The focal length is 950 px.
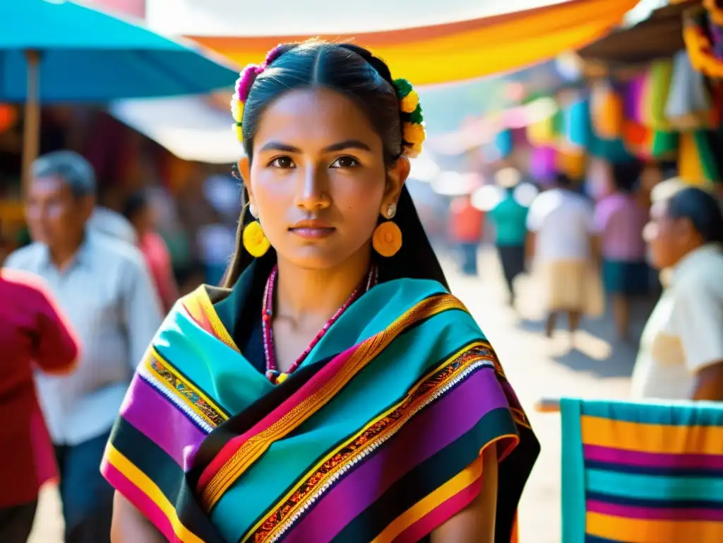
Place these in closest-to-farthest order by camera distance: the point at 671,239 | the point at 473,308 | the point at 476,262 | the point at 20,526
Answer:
the point at 20,526 → the point at 671,239 → the point at 473,308 → the point at 476,262

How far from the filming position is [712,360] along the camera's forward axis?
11.9 feet

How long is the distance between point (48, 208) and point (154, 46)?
33.2 inches

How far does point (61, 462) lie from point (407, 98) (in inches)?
100

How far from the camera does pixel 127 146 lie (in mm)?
11781

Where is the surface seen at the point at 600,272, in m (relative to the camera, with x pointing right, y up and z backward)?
(3.21, -0.01, -12.77)

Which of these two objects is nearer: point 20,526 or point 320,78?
point 320,78

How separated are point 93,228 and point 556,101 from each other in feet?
33.0

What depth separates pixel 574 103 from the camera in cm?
1153

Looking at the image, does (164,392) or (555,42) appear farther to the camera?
(555,42)

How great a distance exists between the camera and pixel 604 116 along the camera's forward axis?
9.66m

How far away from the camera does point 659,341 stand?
394 centimetres

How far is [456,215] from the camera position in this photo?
66.1ft

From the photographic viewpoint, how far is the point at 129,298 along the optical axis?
4.06 m

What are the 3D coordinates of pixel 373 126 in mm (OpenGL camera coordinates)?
(26, 304, -1998)

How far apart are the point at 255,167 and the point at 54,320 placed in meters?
1.73

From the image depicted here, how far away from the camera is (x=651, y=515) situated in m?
2.62

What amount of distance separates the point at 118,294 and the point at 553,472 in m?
3.30

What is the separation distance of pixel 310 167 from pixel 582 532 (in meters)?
1.41

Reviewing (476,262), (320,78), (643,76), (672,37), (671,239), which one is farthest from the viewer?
(476,262)

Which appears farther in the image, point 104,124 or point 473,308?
point 473,308

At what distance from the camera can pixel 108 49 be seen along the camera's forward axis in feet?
17.6

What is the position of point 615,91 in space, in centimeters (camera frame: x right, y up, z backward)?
(253, 179, -945)
